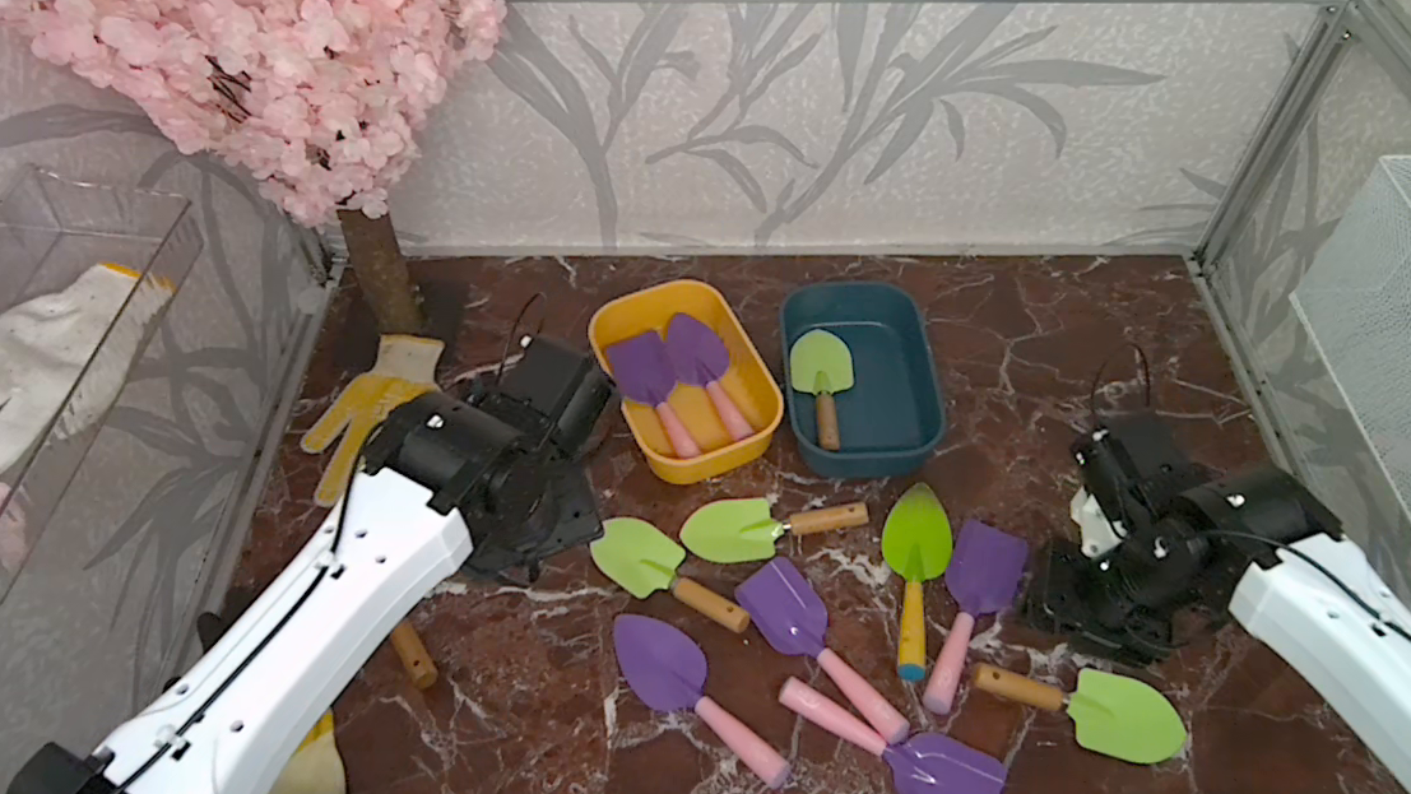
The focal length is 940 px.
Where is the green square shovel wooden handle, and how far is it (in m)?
(820, 363), 1.108 m
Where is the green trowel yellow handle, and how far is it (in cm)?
(915, 535), 96.9 cm
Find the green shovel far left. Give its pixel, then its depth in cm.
(408, 645), 87.6 cm
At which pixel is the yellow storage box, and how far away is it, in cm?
(697, 397), 108.5 cm
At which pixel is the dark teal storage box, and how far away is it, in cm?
(891, 422), 104.6 cm
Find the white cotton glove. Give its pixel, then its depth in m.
(56, 363), 0.704 m
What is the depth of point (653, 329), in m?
1.13
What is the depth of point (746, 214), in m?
1.23
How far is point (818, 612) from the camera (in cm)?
90.7
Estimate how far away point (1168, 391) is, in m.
1.10
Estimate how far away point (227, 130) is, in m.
0.83
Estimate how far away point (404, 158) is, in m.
0.94
